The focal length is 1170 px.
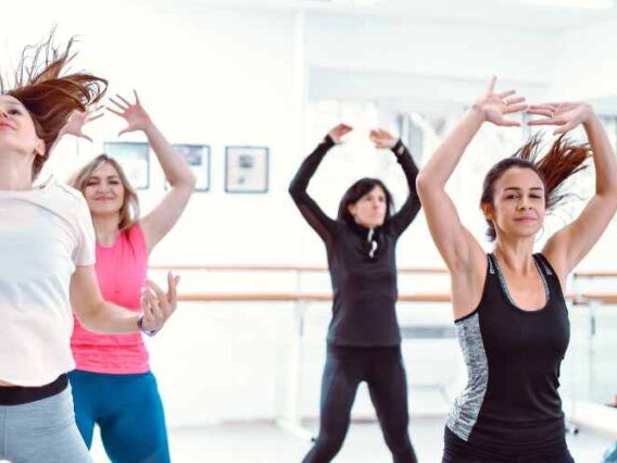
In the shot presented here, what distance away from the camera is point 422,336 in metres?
7.95

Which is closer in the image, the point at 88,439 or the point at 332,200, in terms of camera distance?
the point at 88,439

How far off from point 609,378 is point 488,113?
4.91m

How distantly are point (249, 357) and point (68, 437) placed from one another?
5.12 metres

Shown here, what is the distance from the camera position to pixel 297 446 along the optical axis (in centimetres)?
673

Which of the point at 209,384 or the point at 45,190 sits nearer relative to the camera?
the point at 45,190

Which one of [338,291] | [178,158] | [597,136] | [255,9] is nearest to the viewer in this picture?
[597,136]

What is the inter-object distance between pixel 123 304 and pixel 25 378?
118 cm

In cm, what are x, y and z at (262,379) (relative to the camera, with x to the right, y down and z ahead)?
(-30, 97, 756)

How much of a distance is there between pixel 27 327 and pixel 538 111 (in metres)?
1.33

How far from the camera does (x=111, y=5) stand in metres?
7.12

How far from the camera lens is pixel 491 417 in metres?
2.67

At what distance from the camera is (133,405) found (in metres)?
3.43

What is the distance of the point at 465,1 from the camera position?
7088mm

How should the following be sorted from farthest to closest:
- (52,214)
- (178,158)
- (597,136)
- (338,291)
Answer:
(338,291), (178,158), (597,136), (52,214)

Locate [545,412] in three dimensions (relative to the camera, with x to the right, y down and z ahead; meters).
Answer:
(0.55, 0.42, 2.70)

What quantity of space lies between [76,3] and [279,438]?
2.89 meters

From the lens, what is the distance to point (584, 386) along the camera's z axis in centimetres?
736

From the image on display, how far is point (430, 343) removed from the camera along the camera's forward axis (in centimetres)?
796

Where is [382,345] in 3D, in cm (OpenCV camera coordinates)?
(29, 44, 455)

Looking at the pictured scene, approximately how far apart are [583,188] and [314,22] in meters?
2.08

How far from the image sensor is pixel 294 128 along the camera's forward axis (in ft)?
24.6

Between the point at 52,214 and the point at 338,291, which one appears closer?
the point at 52,214
